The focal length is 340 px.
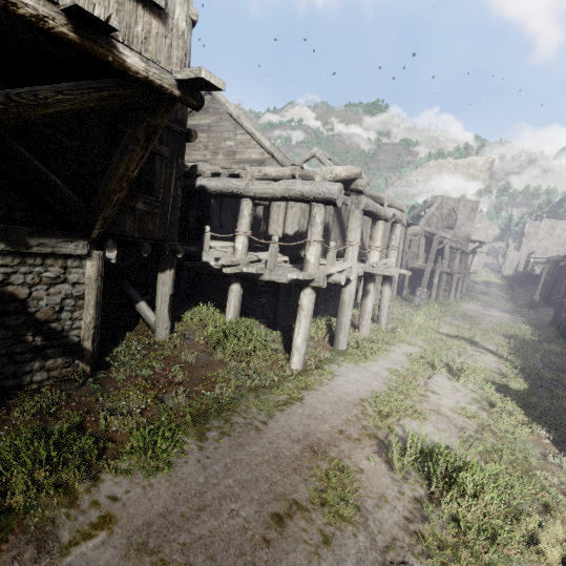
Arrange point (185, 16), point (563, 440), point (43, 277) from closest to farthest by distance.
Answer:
point (185, 16) → point (43, 277) → point (563, 440)

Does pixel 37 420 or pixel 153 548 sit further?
pixel 37 420

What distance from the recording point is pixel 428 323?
53.8 feet

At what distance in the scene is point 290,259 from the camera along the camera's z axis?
37.4 feet

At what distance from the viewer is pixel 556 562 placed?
447 cm

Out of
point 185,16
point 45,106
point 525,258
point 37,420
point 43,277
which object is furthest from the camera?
point 525,258

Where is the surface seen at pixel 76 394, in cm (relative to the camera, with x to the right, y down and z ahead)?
(-396, 213, 622)

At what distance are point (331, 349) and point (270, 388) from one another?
13.4ft

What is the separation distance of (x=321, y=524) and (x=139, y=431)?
3.20 metres

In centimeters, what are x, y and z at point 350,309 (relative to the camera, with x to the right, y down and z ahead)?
(210, 84, 1067)

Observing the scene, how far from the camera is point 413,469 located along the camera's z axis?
5492 mm

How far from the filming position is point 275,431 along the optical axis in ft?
19.3

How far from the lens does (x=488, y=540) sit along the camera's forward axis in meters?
4.54

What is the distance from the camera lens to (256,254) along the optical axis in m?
10.6

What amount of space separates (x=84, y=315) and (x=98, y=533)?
14.0 ft

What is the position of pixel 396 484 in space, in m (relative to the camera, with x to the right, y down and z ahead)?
(1.71, 3.07, 5.13)

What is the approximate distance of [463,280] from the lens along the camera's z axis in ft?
123

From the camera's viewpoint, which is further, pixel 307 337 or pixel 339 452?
pixel 307 337

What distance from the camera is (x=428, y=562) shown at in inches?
158

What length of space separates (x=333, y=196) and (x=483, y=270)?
213 feet

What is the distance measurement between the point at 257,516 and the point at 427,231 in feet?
94.8

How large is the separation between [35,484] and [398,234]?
13.8m

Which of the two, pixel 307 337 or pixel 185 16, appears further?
pixel 307 337
